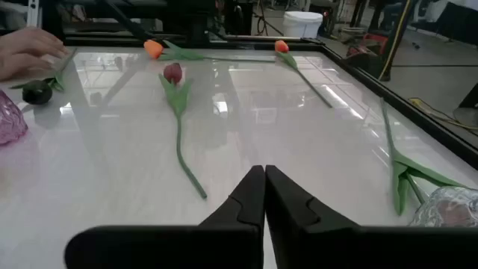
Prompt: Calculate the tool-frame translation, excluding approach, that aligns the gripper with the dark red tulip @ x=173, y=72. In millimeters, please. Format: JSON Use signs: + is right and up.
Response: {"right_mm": -145, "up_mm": 7}

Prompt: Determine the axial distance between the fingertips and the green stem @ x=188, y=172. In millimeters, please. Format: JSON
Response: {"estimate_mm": 151}

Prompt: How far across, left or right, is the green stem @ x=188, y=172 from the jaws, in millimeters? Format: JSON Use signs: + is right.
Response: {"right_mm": -73}

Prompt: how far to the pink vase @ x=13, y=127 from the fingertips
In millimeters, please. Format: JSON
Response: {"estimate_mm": 361}

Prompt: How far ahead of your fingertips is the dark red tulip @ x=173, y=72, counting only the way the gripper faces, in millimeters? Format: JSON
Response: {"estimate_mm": 387}

